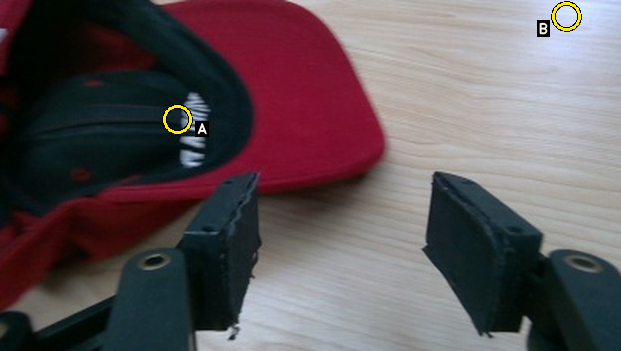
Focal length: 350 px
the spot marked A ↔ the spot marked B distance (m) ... 0.305
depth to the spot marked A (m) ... 0.199
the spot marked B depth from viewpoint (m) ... 0.271
